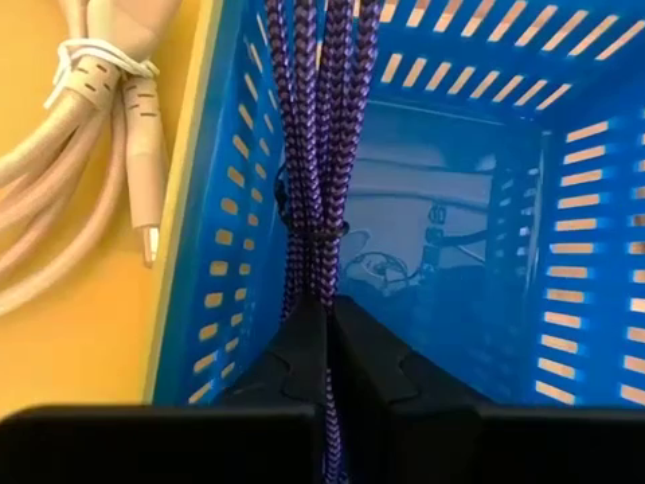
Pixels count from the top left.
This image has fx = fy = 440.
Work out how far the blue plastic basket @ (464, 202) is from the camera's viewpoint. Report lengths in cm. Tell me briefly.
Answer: Around 14.6 centimetres.
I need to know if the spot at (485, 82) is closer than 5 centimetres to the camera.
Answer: no
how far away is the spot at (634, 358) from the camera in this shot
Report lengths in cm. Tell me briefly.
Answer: Around 11.6 centimetres.
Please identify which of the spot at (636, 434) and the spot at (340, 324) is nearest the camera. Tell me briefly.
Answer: The spot at (636, 434) is nearer.
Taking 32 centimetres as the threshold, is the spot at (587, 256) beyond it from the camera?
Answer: no
